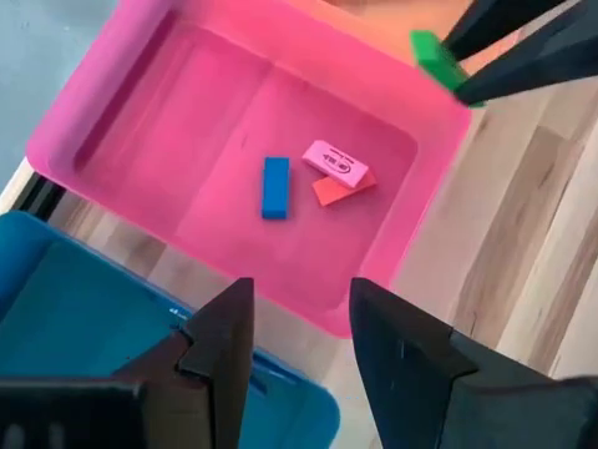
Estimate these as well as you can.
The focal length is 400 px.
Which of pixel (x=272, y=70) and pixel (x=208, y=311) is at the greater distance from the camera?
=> Pixel (x=272, y=70)
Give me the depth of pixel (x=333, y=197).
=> 32.1 centimeters
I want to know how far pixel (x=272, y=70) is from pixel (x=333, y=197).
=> 12.3 centimeters
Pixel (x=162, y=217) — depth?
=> 31.7 centimeters
